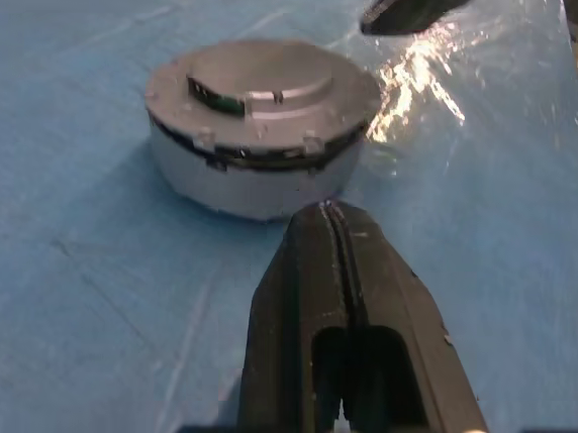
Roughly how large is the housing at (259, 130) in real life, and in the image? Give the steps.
True span ≈ 8.0 cm
Edge pixels: (151, 130), (366, 130)
Span in pixels = 366 - 151 = 215 px
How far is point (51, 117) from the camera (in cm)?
19.1
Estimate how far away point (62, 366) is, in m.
0.118
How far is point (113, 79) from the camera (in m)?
0.219
